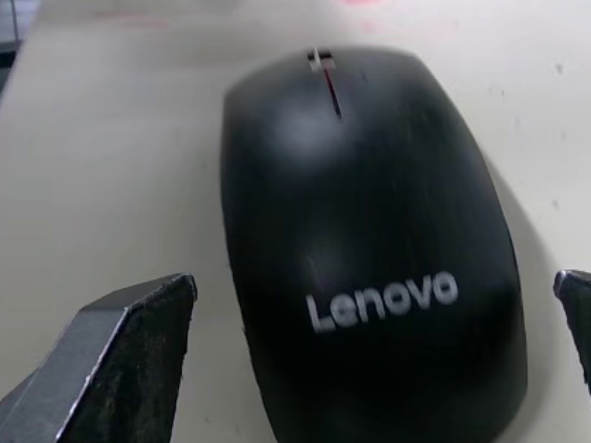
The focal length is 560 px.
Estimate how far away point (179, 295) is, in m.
0.096
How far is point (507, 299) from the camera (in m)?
0.109
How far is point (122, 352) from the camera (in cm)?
6.9
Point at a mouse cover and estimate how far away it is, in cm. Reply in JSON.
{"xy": [366, 272], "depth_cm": 10.3}
